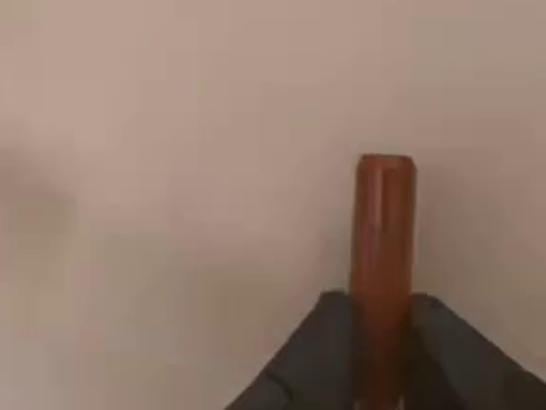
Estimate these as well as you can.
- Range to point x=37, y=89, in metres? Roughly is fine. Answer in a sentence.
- The distance between the lens and point x=37, y=89 is 0.14 metres.
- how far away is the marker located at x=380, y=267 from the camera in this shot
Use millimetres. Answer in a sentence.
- The range from the camera to the marker located at x=380, y=267 is 99 millimetres.
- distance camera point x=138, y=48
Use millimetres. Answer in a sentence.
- From where the picture was taken, point x=138, y=48 is about 130 millimetres away.
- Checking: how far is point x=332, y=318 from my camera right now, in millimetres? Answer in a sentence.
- Looking through the camera, point x=332, y=318 is about 91 millimetres away.
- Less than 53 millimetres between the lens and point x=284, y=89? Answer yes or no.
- no
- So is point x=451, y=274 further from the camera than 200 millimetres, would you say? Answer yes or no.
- no
